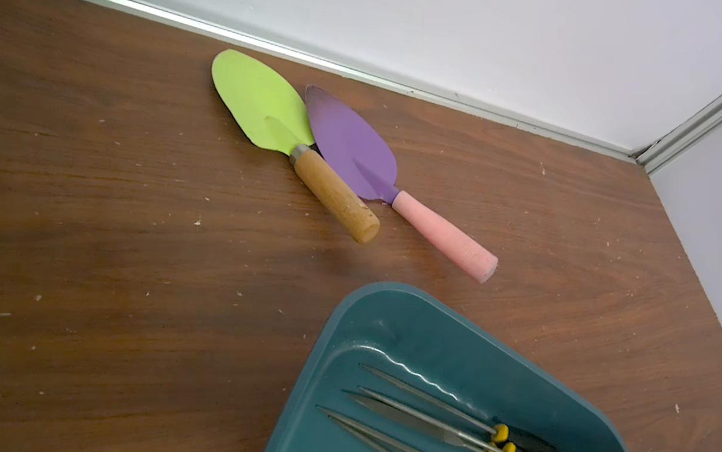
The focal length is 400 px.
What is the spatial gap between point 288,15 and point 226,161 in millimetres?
161

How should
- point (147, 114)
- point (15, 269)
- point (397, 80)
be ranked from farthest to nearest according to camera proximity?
1. point (397, 80)
2. point (147, 114)
3. point (15, 269)

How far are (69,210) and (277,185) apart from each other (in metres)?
0.13

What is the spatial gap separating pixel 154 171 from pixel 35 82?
8.3 centimetres

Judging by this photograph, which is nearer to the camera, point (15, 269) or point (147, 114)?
point (15, 269)

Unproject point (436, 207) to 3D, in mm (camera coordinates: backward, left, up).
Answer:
(-394, -76, 14)

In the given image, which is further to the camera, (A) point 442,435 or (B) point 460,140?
(B) point 460,140

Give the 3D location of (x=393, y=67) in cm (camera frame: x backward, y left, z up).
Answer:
(-46.7, -3.8, 15.6)

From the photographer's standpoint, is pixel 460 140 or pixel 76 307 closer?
pixel 76 307

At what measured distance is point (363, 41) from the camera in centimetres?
43.8

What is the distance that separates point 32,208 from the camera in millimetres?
253

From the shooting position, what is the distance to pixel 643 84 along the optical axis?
1.808 feet

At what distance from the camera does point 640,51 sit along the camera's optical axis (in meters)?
0.51

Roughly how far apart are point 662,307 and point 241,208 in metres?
0.54

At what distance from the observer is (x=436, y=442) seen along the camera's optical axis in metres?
0.26

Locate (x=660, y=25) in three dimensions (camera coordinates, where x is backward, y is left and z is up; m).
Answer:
(-0.477, -0.354, 0.218)

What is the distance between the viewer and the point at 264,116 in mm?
353

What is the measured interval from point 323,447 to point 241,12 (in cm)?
35.0

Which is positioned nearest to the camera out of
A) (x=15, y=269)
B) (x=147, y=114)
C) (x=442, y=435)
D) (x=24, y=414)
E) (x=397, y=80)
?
(x=24, y=414)

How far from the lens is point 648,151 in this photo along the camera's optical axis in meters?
0.67

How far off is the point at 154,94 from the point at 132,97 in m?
0.01

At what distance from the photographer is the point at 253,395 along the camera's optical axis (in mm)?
239

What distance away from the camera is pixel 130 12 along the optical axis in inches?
14.14
